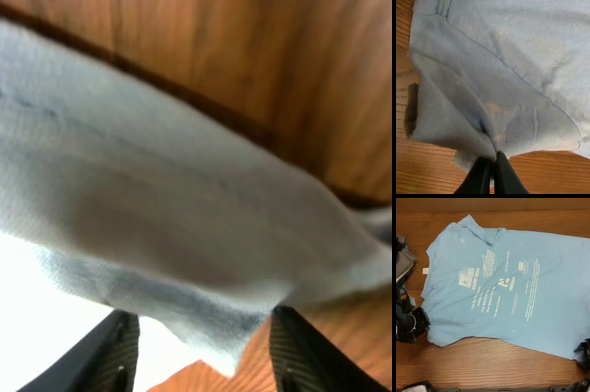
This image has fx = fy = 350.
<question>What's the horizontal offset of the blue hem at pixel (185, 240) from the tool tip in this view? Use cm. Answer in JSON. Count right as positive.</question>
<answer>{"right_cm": -0.3}</answer>
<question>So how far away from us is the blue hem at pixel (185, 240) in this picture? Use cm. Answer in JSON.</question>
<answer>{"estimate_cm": 6.9}</answer>
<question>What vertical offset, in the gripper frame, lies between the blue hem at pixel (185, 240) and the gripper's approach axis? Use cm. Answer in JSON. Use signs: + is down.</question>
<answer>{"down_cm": -3.4}</answer>
